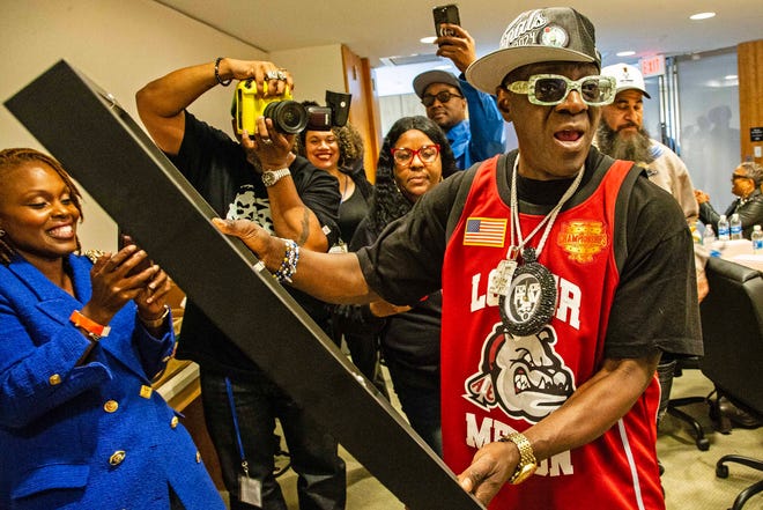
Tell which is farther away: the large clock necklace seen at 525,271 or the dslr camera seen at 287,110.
The dslr camera.
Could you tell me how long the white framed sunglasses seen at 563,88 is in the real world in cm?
14.8 centimetres.
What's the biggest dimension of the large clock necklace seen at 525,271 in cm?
23.5 centimetres.
